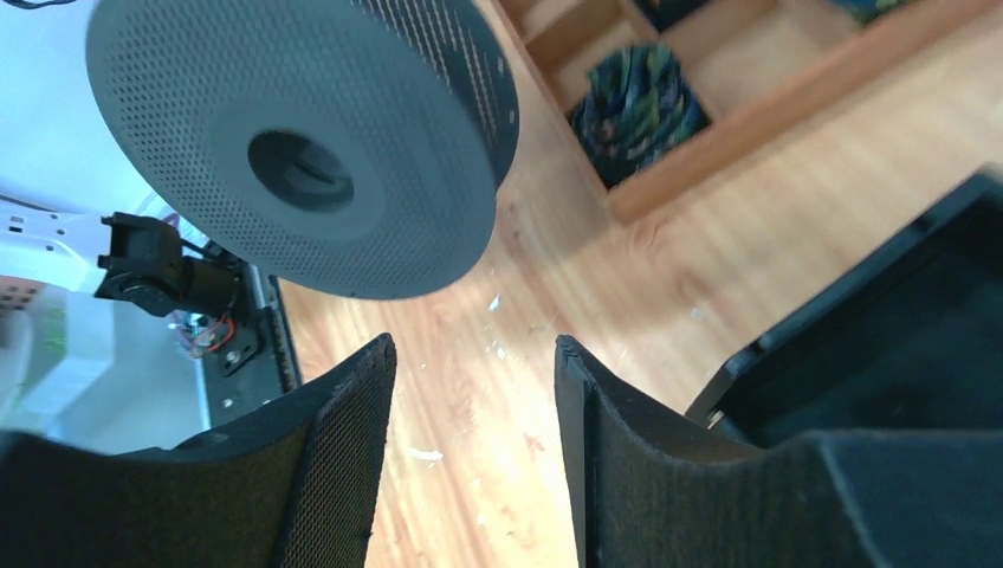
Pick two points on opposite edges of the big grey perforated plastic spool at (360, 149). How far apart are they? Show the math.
Actual size ~ 19.8 cm
Edge pixels: (123, 149), (513, 149)
Apparent size = 513 - 123 = 390 px
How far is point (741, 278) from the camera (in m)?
0.334
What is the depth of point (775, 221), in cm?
33.2
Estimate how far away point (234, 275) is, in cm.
60.3
